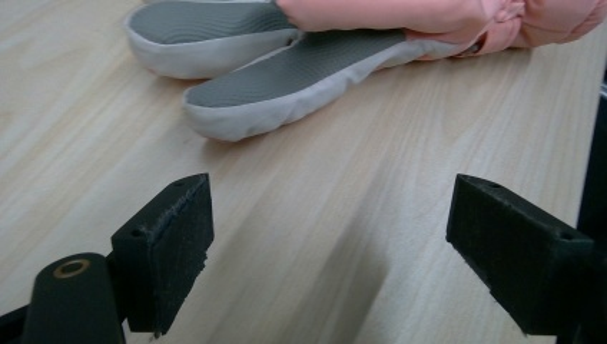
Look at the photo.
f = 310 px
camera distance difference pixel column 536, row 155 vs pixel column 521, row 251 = 3.3 inches.
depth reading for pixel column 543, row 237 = 2.5 inches.
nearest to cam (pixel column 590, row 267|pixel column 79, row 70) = Pixel column 590, row 267.
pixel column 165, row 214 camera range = 2.7 inches.
